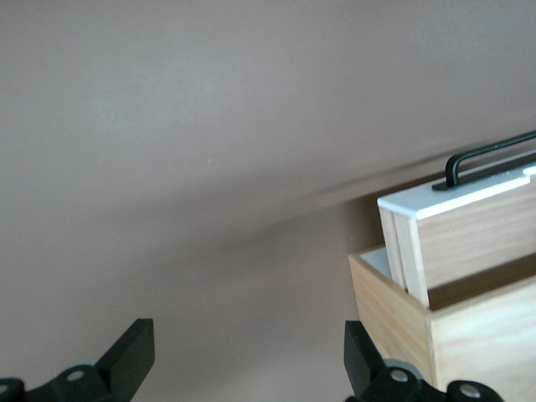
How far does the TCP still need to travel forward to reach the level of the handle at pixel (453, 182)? The handle at pixel (453, 182) is 22.2 cm ahead.
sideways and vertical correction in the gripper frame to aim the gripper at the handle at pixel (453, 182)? The gripper should go 22.5 cm right and 7.0 cm up.
